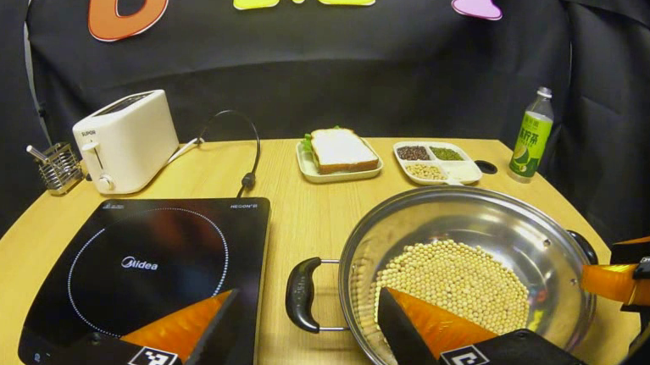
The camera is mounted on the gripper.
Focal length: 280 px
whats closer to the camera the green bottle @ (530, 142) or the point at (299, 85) green bottle @ (530, 142)
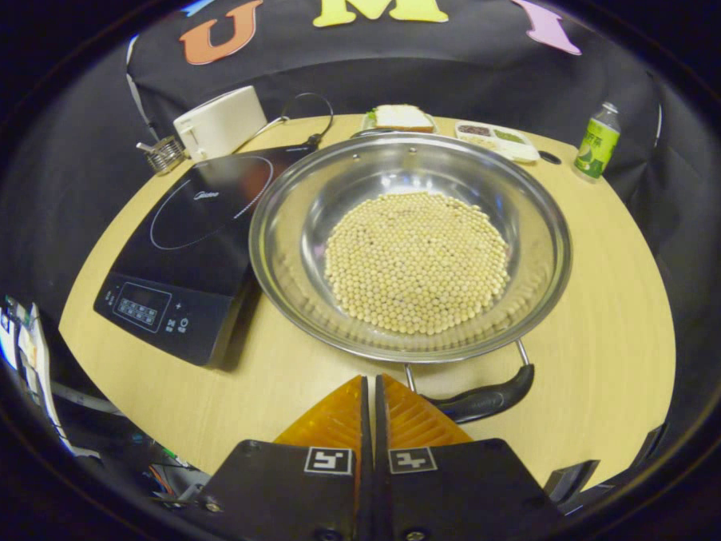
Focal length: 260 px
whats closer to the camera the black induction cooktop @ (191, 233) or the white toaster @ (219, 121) black induction cooktop
